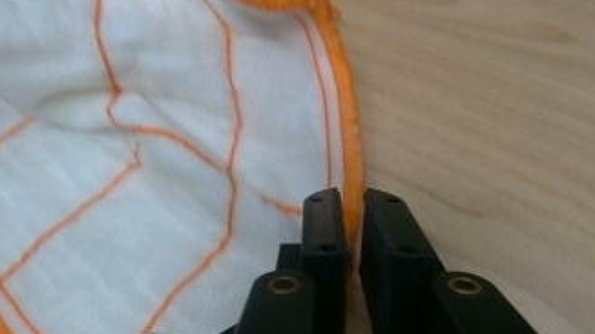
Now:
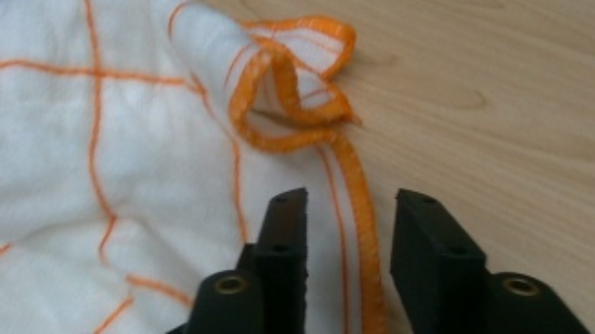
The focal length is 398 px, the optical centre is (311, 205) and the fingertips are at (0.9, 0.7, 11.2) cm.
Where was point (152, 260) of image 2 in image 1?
[155, 119]
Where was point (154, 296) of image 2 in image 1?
[158, 140]
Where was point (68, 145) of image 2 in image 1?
[74, 14]
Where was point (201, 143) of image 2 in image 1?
[195, 24]
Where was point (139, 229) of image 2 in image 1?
[141, 100]
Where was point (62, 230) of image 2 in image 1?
[72, 100]
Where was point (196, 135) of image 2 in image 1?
[190, 19]
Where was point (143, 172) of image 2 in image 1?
[144, 40]
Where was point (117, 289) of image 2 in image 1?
[123, 154]
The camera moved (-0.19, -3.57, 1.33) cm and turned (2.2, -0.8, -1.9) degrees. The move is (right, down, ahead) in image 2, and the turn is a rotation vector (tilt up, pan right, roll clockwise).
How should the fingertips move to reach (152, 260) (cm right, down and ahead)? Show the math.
Match in image 1: (155, 119)
Lens distortion: small
Corrected for the turn = (155, 119) rotated by (-2.2, 0.8, 1.9) degrees = (165, 130)
Disparity in y = 130 - 260 = -130 px
Pixels from centre = 130 - 205 = -75 px
Depth = (focal length * move down - pixels from centre * move ahead) / disparity = (398 * (-3.57) - (-75) * 1.33) / (-130) = (-1420.86 - (-99.75)) / (-130) = -1321.11 / (-130) = 10.2 cm
Right of the camera = (x - centre x) * depth / focal length = (152 - 311) * 10.2 / 398 = -4.1 cm
Down from the camera = (y - centre y) * depth / focal length = (260 - 205) * 10.2 / 398 = 1.4 cm
Offset = (right, down, depth) - fingertips = (-4.1, 1.4, 10.2) - (0.9, 0.7, 11.2) = (-5.0, 0.7, -1.0) cm
Would the fingertips close on that exact spot? maybe
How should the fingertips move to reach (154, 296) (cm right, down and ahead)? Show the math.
Match in image 1: (158, 140)
Lens distortion: small
Corrected for the turn = (158, 140) rotated by (-2.2, 0.8, 1.9) degrees = (167, 151)
Disparity in y = 151 - 296 = -145 px
Pixels from centre = 151 - 205 = -54 px
Depth = (focal length * move down - pixels from centre * move ahead) / disparity = (398 * (-3.57) - (-54) * 1.33) / (-145) = (-1420.86 - (-71.82)) / (-145) = -1349.04 / (-145) = 9.3 cm
Right of the camera = (x - centre x) * depth / focal length = (154 - 311) * 9.3 / 398 = -3.7 cm
Down from the camera = (y - centre y) * depth / focal length = (296 - 205) * 9.3 / 398 = 2.1 cm
Offset = (right, down, depth) - fingertips = (-3.7, 2.1, 9.3) - (0.9, 0.7, 11.2) = (-4.6, 1.4, -1.9) cm
Would the fingertips close on that exact spot? maybe
